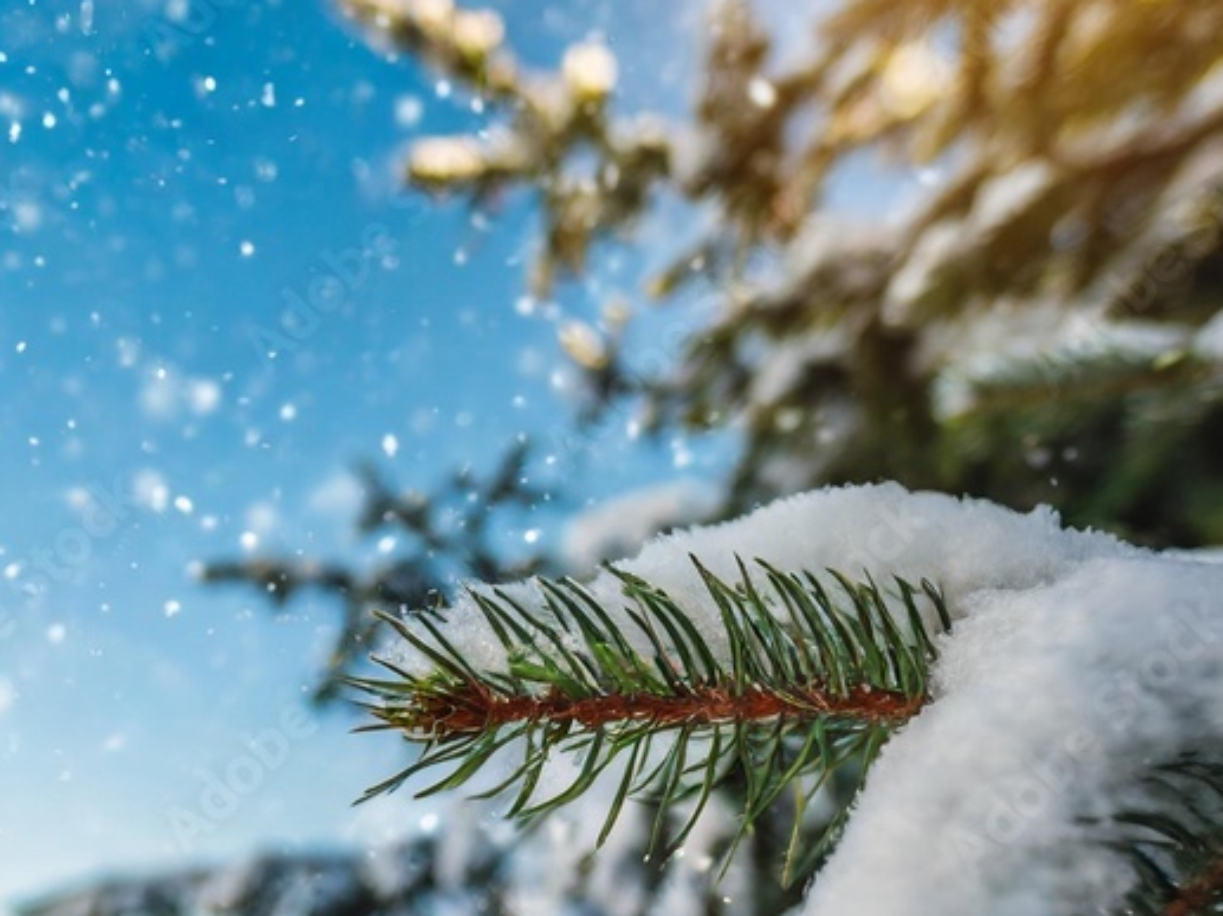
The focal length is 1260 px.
Could you tell me the width of the brown twig seen at (642,706)? Answer in metres.
I'd put it at 0.003 meters.

Could you tell me the width of the spruce sprig seen at (665,689)? Answer in metres.
I'd put it at 0.038 meters.

Give the true size of the brown twig seen at (642,706) along its longest axis. Answer in metres.
I'd say 0.075 meters.

